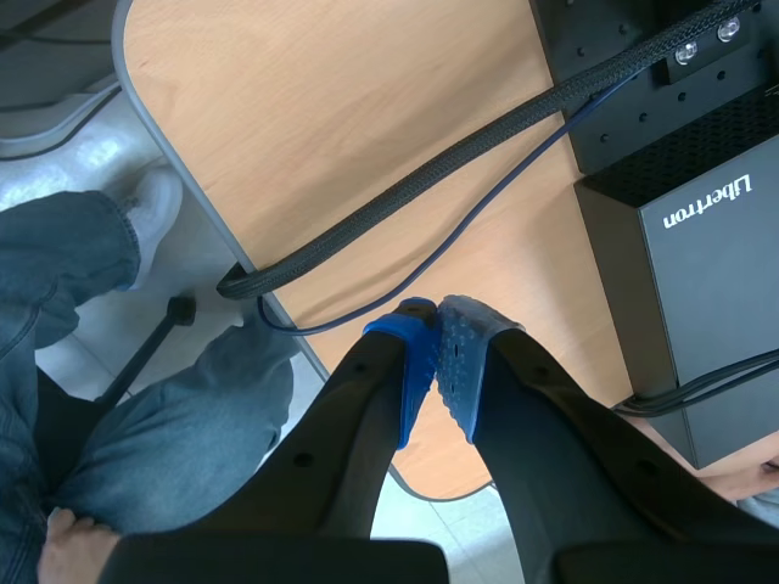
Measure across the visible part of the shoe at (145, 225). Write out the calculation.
Actual size ≈ 7.4 cm
Edges: (127, 217), (165, 235)
Apparent size = sqrt((165 - 127)^2 + (235 - 217)^2) = 42 px
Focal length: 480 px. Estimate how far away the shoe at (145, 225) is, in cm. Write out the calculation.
Depth = focal length * actual size / apparent size = 480 * 7.4 / 42 = 84.6 cm
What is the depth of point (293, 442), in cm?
7.2
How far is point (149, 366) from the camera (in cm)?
108.5
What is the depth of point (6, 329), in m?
0.60
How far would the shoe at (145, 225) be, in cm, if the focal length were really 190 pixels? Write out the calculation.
Depth = focal length * actual size / apparent size = 190 * 7.4 / 42 = 33.5 cm
